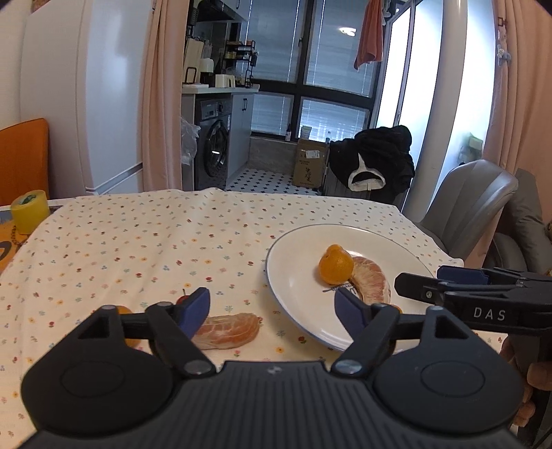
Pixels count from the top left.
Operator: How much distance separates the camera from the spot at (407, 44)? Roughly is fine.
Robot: approximately 133 centimeters
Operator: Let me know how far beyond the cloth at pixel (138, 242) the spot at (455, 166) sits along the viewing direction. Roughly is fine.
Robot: approximately 75 centimeters
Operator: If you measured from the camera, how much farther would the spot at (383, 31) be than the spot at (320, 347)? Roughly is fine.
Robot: approximately 151 centimeters
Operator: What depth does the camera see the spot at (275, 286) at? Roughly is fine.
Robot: approximately 24 centimeters
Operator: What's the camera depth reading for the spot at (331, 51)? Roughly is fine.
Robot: approximately 215 centimeters
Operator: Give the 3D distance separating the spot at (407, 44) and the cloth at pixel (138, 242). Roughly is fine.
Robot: approximately 209 centimeters
